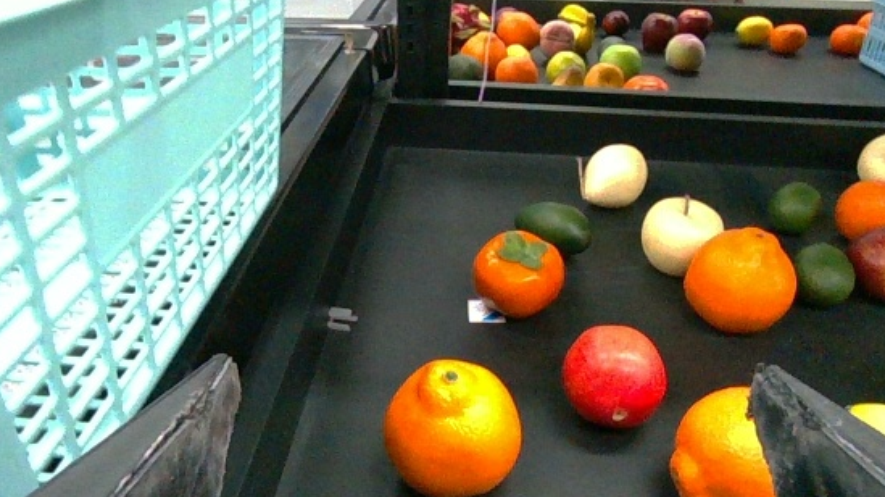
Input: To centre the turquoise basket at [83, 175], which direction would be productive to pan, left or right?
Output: Left.
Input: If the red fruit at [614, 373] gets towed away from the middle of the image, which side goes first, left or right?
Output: Right.
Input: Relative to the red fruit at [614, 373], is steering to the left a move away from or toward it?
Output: Away from.
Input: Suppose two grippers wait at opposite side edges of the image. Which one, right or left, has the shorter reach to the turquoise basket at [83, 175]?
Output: Left.
